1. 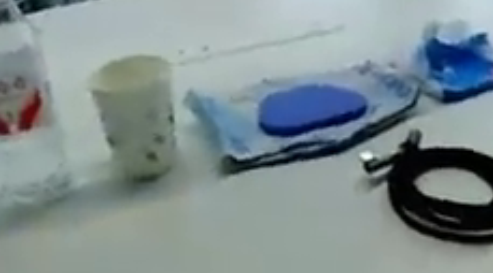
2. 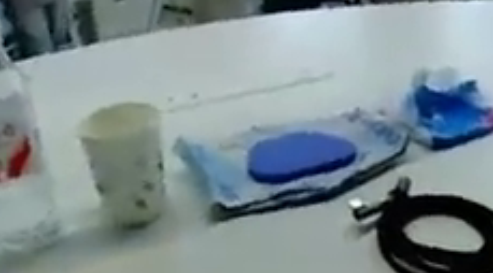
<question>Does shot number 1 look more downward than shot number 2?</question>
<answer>yes</answer>
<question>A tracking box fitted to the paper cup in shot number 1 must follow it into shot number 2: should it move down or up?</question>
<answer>down</answer>
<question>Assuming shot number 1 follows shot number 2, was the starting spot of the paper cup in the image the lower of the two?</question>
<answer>yes</answer>
